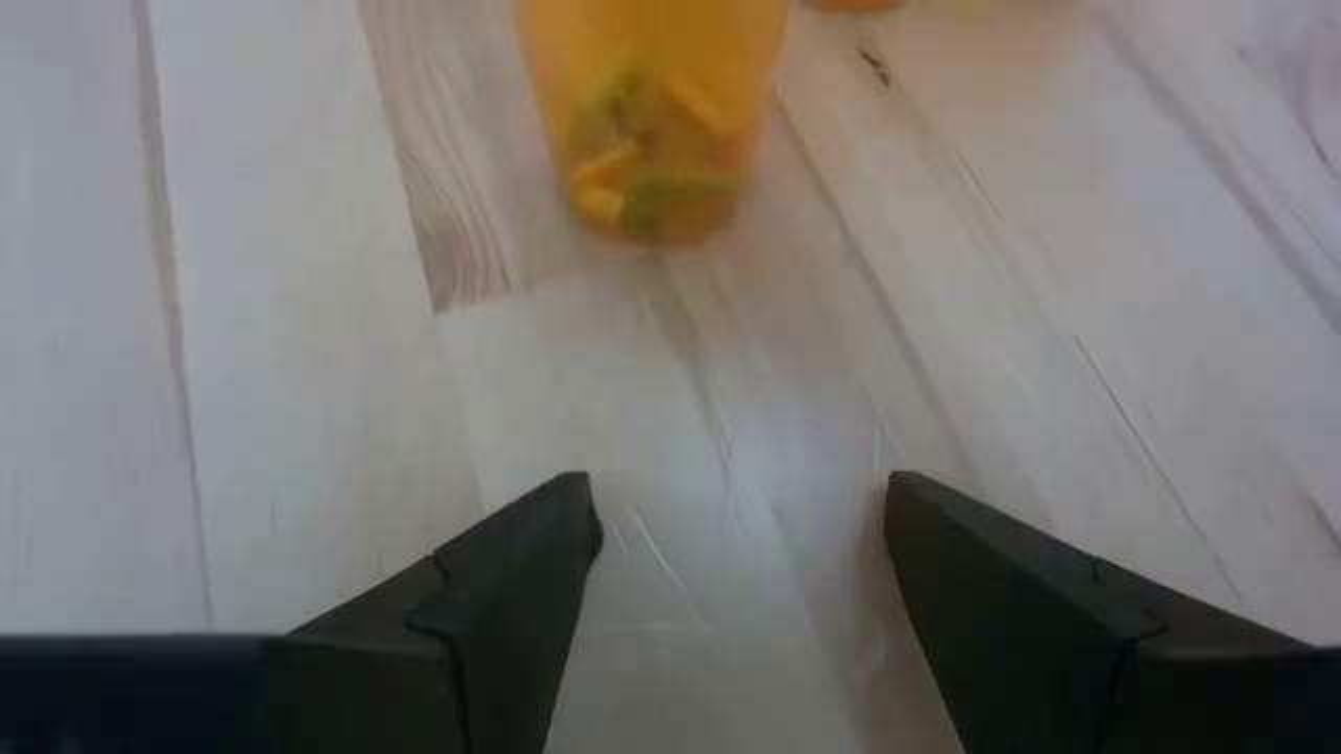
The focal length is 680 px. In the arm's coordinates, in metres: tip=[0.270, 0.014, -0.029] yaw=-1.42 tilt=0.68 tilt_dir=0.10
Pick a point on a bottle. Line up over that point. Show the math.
Bottle: pixel (667, 168)
Going straight down, the gripper lands at: (737, 495)
Gap right in the picture ≈ -0.013 m
Gap up in the picture ≈ 0.050 m
Picture right, in the arm's axes = (cos(yaw), sin(yaw)) = (cos(-1.42), sin(-1.42)) = (0.150, -0.989)
Picture up, in the arm's axes = (-sin(yaw), cos(yaw)) = (0.989, 0.150)
Move = gap right · picture right + gap up · picture up = -0.013 · (0.150, -0.989) + 0.050 · (0.989, 0.150) = (0.048, 0.020) m
Goal = tip + move = (0.270, 0.014) + (0.048, 0.020) = (0.318, 0.034) m
Distance to move = √(0.048² + 0.020²) = 0.052 m
Lined up before moving (within 0.02 m)? 0.052 ≥ 0.02, so no
